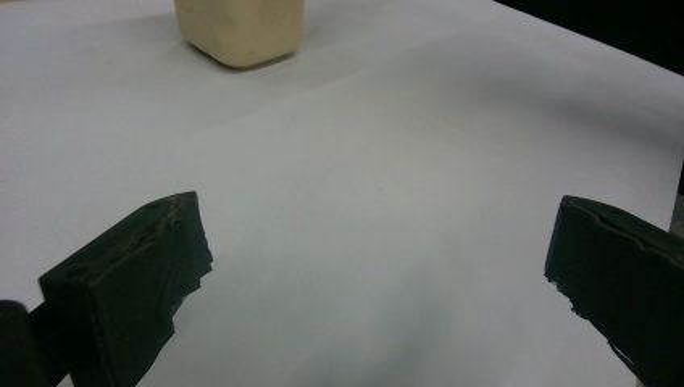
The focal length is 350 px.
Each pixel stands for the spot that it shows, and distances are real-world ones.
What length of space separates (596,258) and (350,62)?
289 millimetres

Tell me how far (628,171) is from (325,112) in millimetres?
242

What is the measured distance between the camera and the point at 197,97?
0.248 meters

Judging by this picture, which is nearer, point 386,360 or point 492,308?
point 386,360

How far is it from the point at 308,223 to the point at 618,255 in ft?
0.458

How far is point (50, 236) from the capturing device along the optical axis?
0.520 feet

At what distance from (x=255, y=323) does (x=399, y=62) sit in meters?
0.282

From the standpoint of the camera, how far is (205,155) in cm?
21.0

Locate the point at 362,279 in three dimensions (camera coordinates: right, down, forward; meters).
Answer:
(0.010, 0.041, 0.169)

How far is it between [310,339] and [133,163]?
14.0 centimetres

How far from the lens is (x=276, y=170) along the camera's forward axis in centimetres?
21.1

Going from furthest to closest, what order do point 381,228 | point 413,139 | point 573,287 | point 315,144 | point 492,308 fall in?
point 413,139 → point 315,144 → point 381,228 → point 492,308 → point 573,287

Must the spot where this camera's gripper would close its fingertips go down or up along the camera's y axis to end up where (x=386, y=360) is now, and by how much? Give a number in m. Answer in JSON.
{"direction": "down", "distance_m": 0.062}

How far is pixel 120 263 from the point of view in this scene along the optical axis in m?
0.059

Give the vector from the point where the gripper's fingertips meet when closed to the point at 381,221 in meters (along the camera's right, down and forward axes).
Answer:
(0.012, 0.008, 0.083)

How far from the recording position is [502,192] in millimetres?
231

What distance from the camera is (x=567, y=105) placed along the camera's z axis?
334mm

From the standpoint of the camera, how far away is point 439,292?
17.1 centimetres

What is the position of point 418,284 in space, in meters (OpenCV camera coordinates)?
(0.038, 0.045, 0.173)

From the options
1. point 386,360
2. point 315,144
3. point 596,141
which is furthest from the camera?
point 596,141

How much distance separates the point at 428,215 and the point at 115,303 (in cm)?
17.2

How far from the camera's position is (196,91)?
0.835ft

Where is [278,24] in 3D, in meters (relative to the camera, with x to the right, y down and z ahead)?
(-0.050, -0.132, 0.273)

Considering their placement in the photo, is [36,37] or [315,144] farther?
[36,37]

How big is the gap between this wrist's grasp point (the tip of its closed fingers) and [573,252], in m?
0.055

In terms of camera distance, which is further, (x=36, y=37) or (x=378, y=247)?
(x=36, y=37)

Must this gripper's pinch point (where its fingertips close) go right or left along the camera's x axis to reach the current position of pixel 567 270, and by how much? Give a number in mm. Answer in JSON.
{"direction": "right", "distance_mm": 42}
